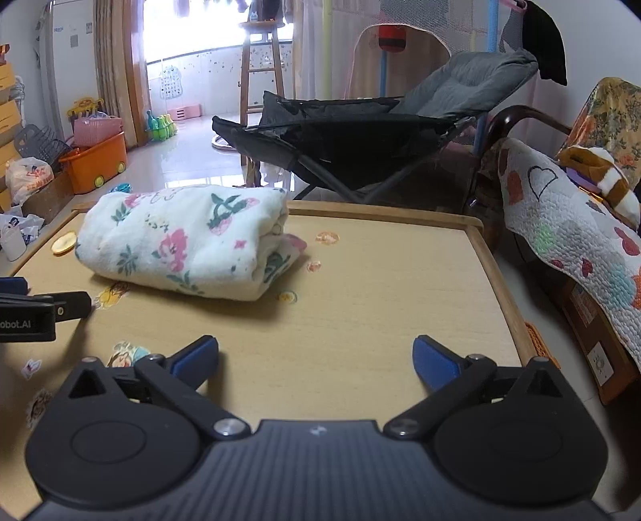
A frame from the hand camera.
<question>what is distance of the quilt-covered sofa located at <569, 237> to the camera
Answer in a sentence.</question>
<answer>The camera sees the quilt-covered sofa located at <569, 237> at a depth of 0.544 m.</answer>
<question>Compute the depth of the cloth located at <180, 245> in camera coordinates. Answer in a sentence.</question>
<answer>The camera is separated from the cloth located at <180, 245> by 0.162 m.</answer>
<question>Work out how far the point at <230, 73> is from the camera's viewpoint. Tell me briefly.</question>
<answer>The point at <230, 73> sits 3.295 m from the camera.</answer>
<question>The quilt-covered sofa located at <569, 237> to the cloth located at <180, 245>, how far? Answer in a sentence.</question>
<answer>The distance from the quilt-covered sofa located at <569, 237> to the cloth located at <180, 245> is 0.813 m.</answer>
